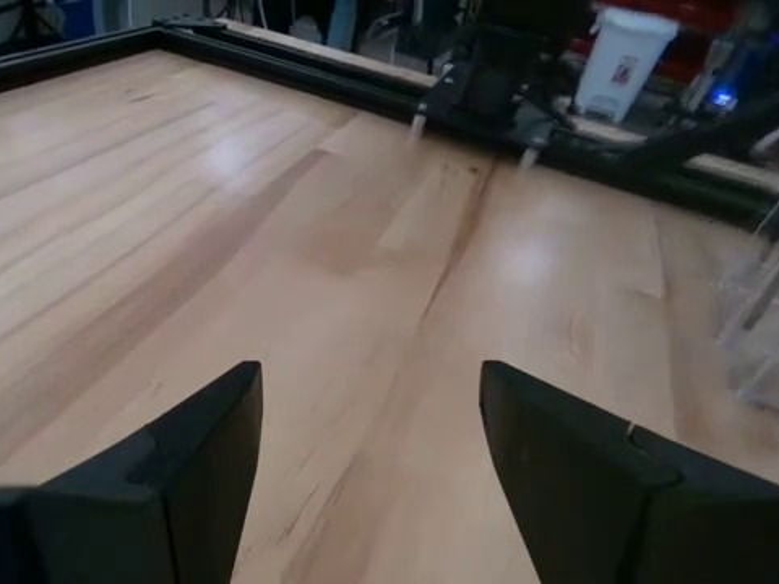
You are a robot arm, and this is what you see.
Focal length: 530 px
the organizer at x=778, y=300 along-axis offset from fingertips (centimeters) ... 19
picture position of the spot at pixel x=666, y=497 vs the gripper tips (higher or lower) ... lower
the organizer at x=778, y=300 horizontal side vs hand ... right
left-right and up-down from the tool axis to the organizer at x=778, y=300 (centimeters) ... right 25 and down 5
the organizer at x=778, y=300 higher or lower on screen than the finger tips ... higher
